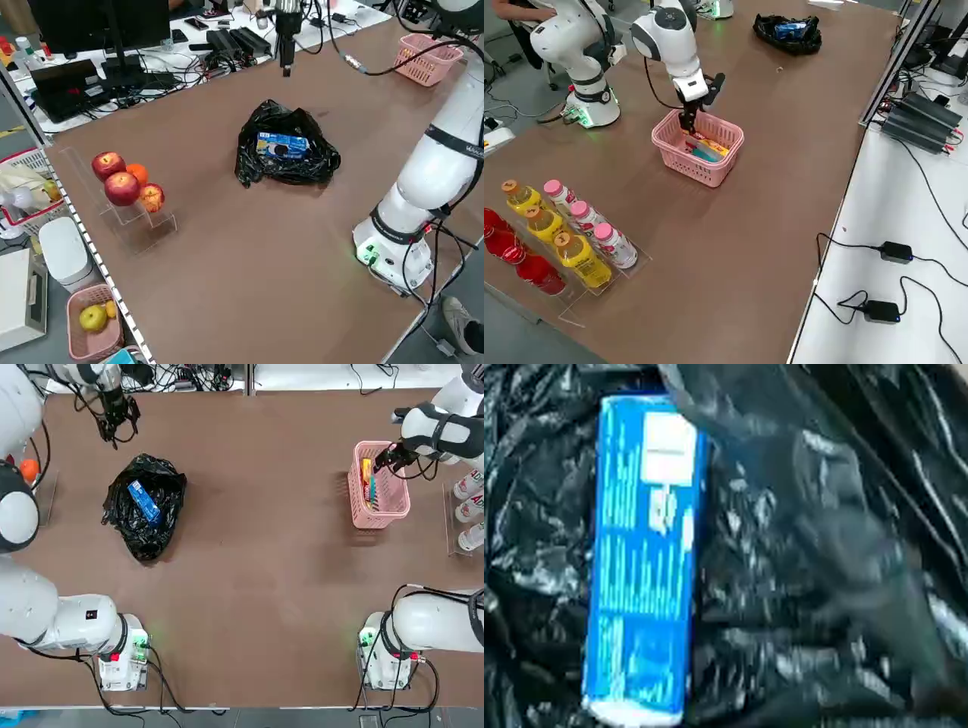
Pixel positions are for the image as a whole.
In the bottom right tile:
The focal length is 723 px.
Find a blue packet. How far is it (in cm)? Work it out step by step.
Position in the image: (642, 556)
Edge pixels: (592, 558), (694, 565)
Size in pixels = sqrt((694 - 592)**2 + (565 - 558)**2) = 102 px
Actual size ~ 5.5 cm
Distance = focal length * actual size / size in pixels = 723 * 5.5 / 102 = 39.0 cm
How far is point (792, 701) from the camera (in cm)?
43.3
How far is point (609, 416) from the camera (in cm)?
37.0
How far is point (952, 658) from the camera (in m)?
0.381
